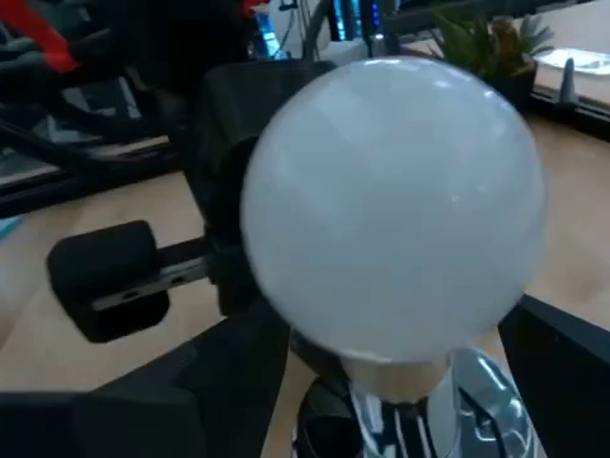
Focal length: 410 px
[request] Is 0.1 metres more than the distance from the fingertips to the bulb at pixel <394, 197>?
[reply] yes
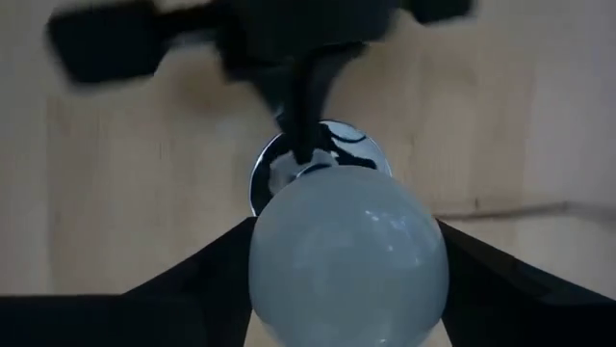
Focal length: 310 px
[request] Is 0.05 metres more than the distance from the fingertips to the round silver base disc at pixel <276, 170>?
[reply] no
